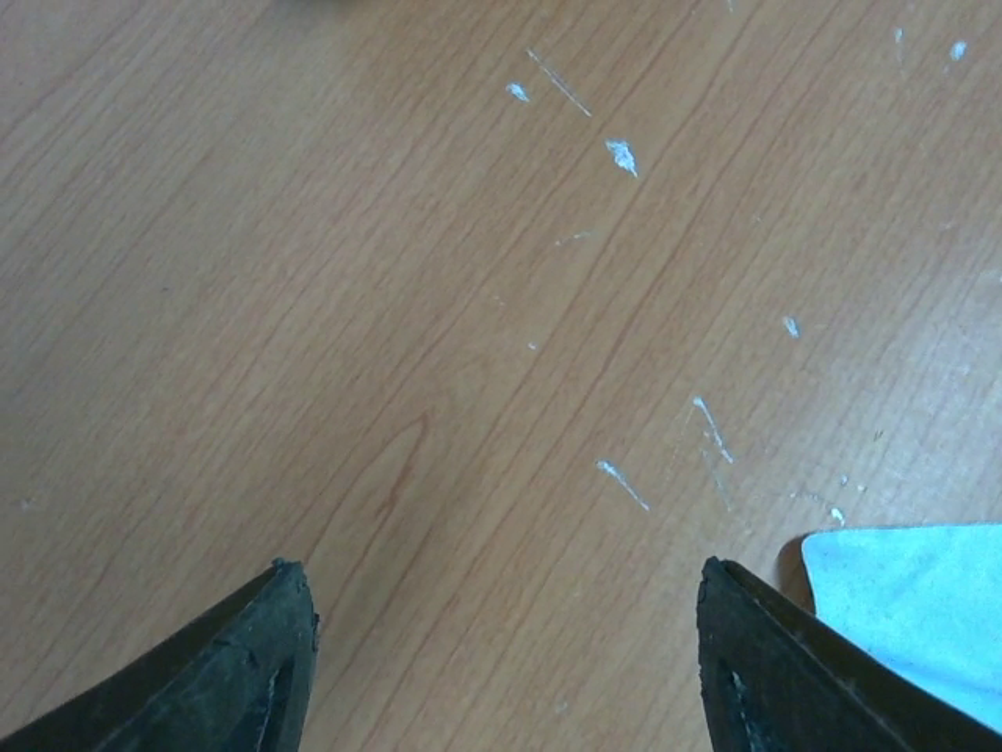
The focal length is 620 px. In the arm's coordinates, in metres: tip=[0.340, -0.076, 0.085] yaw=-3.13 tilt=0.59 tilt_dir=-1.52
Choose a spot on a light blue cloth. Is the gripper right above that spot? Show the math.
Light blue cloth: at (913, 594)
Spot straight below the gripper: (512, 548)
Error right in the image ≈ 0.107 m
Error up in the image ≈ -0.013 m
Image right, in the arm's axes = (cos(yaw), sin(yaw)) = (cos(-3.13), sin(-3.13)) = (-1.000, -0.012)
Image up, in the arm's axes = (-sin(yaw), cos(yaw)) = (0.012, -1.000)
Move = error right × image right + error up × image up = 0.107 × (-1.000, -0.012) + (-0.013) × (0.012, -1.000) = (-0.107, 0.012) m
Goal = tip + move = (0.340, -0.076) + (-0.107, 0.012) = (0.233, -0.064) m
Distance to move = √((-0.107)² + 0.012²) = 0.108 m
Lined up (within 0.02 m)? 0.108 ≥ 0.02, so no
